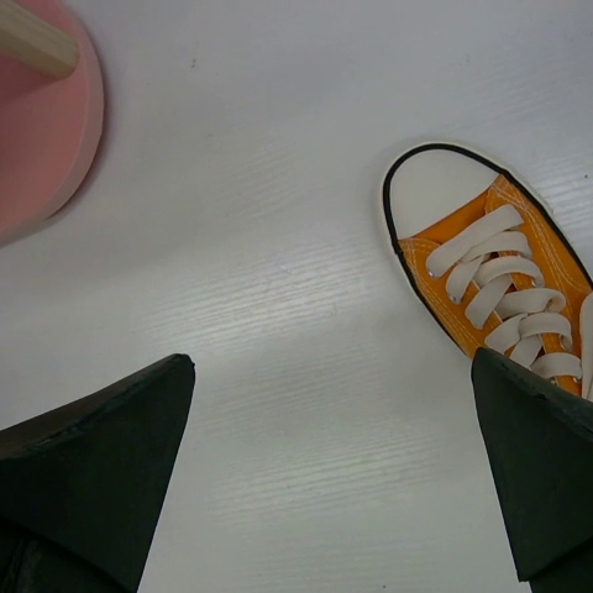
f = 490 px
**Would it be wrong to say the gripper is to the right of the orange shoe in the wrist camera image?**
yes

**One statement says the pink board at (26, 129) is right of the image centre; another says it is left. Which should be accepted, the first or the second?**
the second

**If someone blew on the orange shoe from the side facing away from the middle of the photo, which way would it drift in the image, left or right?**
left

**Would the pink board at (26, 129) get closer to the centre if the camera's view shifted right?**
no

